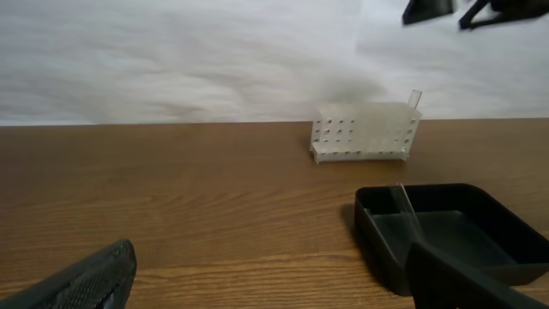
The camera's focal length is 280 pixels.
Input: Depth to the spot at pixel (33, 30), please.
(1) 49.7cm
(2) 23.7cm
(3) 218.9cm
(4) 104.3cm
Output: 1
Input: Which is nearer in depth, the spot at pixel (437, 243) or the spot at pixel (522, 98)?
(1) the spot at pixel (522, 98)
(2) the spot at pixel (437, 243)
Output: 2
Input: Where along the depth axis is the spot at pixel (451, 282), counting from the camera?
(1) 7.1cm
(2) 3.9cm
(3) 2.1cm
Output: 1
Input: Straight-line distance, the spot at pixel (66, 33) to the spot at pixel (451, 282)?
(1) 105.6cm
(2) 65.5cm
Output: 2
